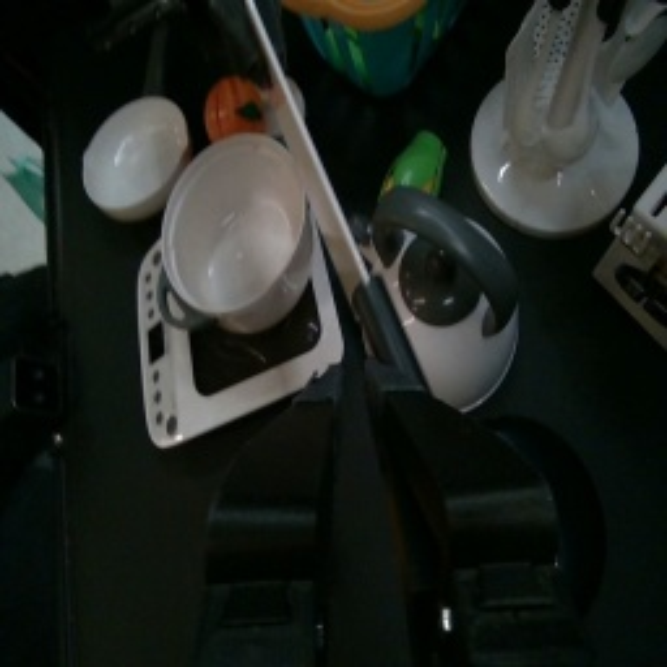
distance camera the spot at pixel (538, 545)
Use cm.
Depth: 7.2 cm.
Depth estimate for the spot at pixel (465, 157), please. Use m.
About 0.356 m.
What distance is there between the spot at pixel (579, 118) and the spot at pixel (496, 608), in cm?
Roughly 29.1 cm in a straight line.
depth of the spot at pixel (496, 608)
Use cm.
The depth is 6.7 cm.
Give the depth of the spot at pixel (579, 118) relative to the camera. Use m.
Somewhere near 0.276 m.
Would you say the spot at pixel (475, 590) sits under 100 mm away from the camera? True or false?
true
